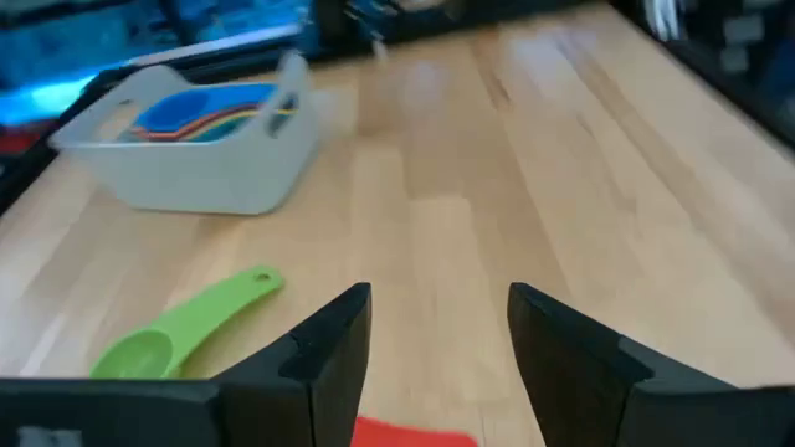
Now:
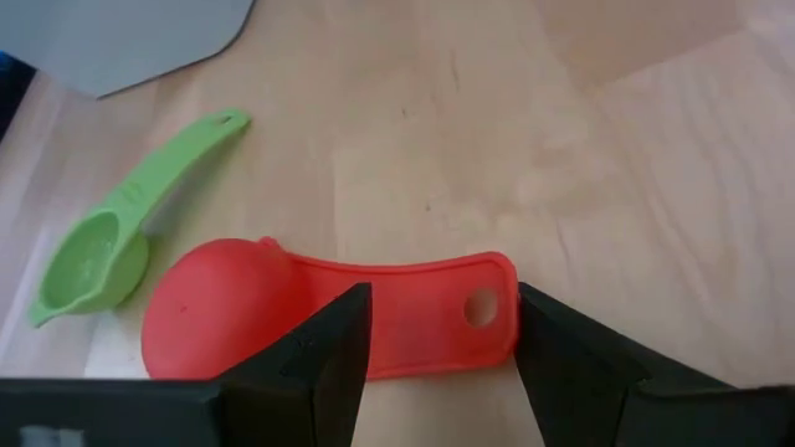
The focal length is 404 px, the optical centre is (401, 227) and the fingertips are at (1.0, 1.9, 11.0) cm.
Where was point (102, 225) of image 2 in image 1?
[157, 342]
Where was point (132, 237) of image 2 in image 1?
[183, 360]
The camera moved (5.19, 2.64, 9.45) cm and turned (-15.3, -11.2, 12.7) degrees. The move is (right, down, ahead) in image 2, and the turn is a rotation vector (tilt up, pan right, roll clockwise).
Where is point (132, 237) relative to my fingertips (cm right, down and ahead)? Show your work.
Same point in image 1: (183, 360)
Lens distortion: small
With the camera's turn undone = (183, 360) rotated by (15.3, 11.2, -12.7) degrees = (304, 273)
Disparity in x = 304 - 132 = 172 px
Pixels from centre = 304 - 401 = -97 px
Depth = (focal length × move right - pixels from centre × move ahead) / disparity = (404 × 5.19 - (-97) × 9.45) / 172 = (2096.76 - (-916.65)) / 172 = 3013.41 / 172 = 17.5 cm
Right of the camera ≈ -11.8 cm
Down from the camera ≈ 0.5 cm
Offset = (right, down, depth) - fingertips = (-11.8, 0.5, 17.5) - (1.0, 1.9, 11.0) = (-12.8, -1.4, 6.5) cm
Between the fingers? no
